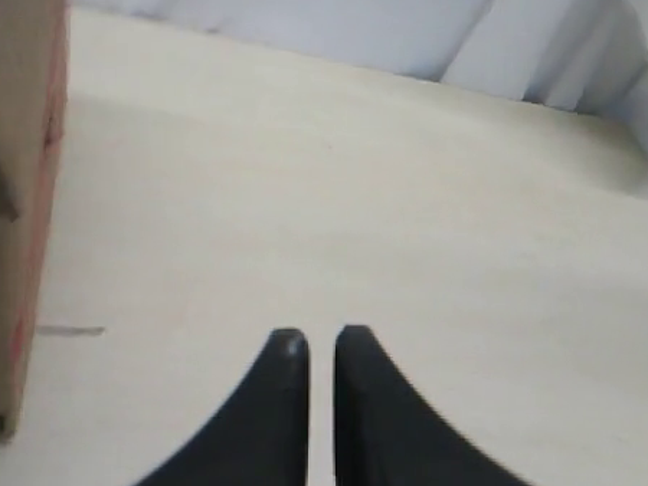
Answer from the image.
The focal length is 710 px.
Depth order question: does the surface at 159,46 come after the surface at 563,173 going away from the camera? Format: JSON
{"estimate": false}
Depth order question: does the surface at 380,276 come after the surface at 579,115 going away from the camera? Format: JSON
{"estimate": false}
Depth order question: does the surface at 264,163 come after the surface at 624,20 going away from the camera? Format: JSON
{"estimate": false}
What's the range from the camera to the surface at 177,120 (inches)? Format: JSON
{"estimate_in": 22.6}
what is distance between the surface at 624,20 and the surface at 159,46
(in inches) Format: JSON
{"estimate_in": 17.3}
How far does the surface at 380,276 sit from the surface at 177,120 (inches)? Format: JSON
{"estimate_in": 8.2}
